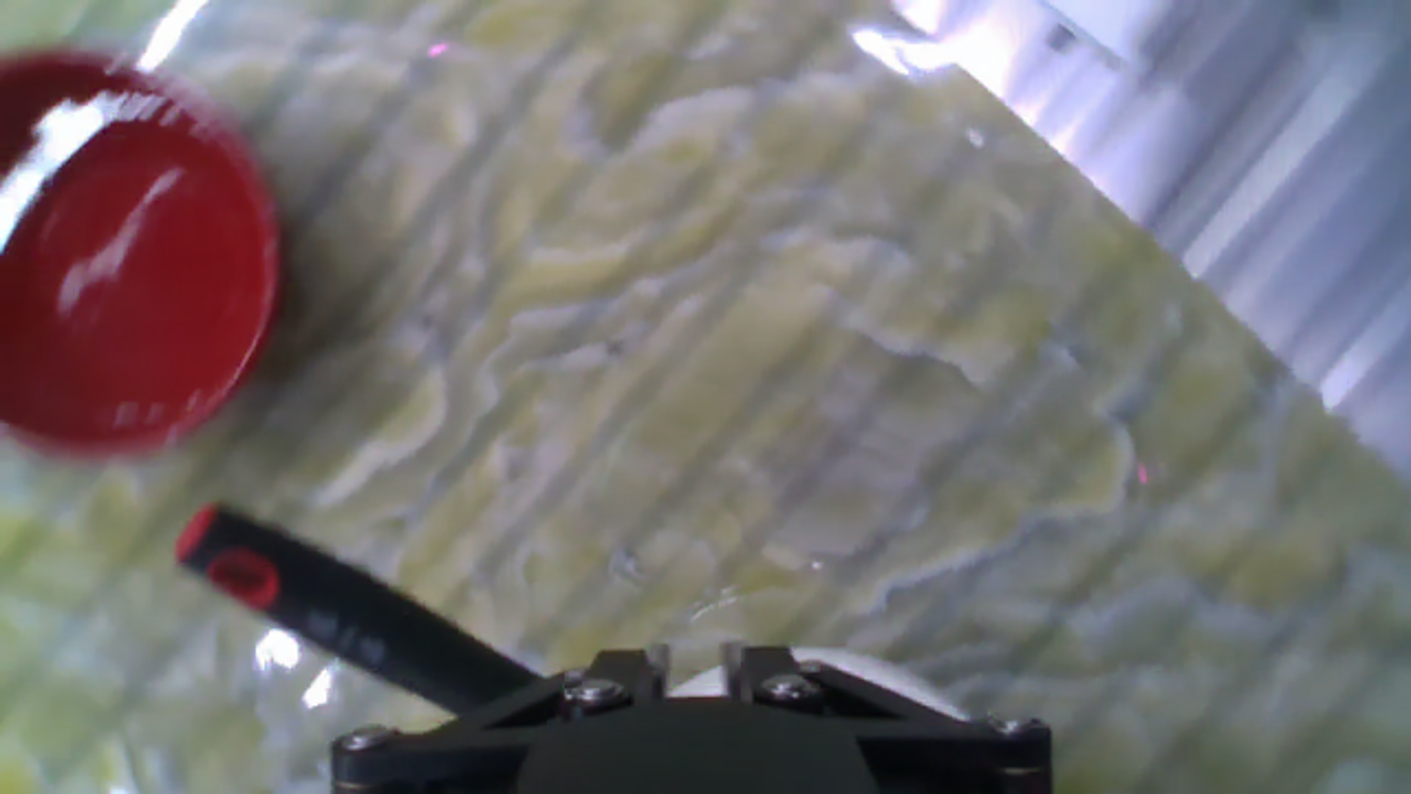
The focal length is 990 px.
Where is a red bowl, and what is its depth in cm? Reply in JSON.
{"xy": [139, 234], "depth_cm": 42.4}
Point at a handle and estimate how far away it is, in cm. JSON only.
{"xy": [261, 565], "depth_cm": 27.7}
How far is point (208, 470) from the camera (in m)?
0.440
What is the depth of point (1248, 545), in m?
0.434
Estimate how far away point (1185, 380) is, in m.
0.430
